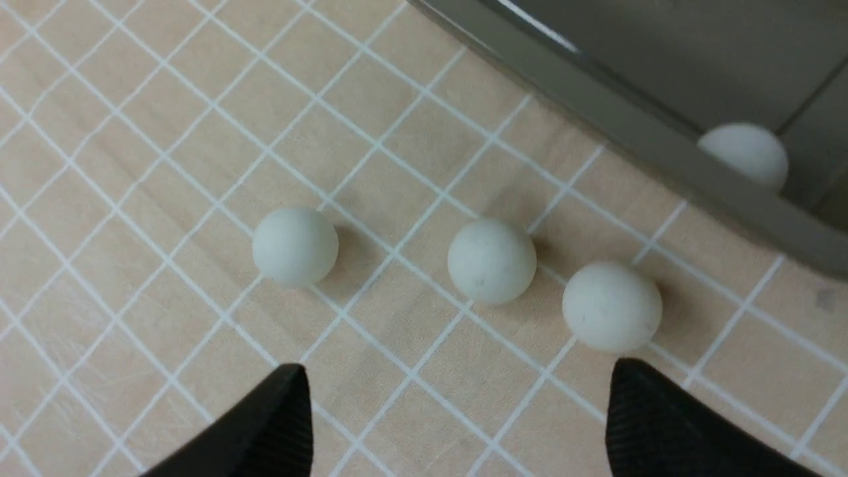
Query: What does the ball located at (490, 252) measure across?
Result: About 1.5 inches
